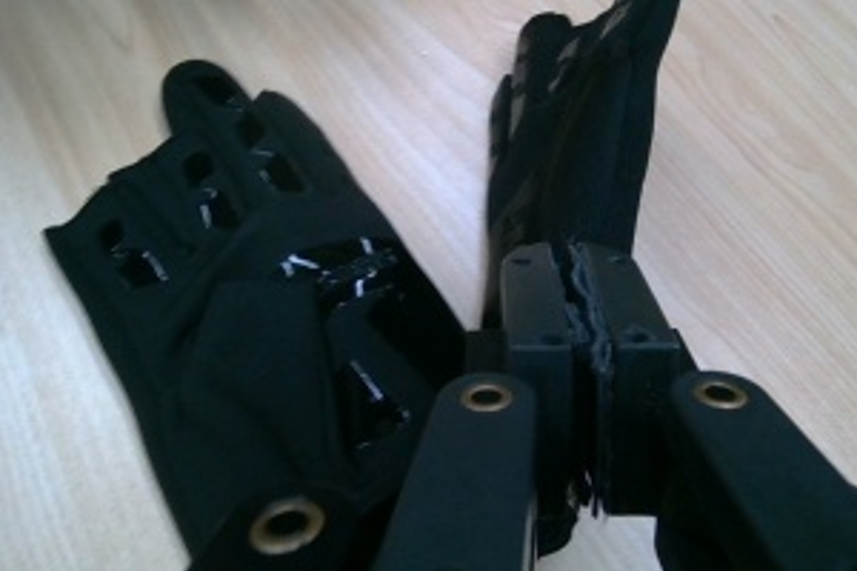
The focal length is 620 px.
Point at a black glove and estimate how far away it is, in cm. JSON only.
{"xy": [281, 338], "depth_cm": 19.0}
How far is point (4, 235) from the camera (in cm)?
20.6
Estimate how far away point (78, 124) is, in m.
0.230
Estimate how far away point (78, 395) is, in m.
0.186
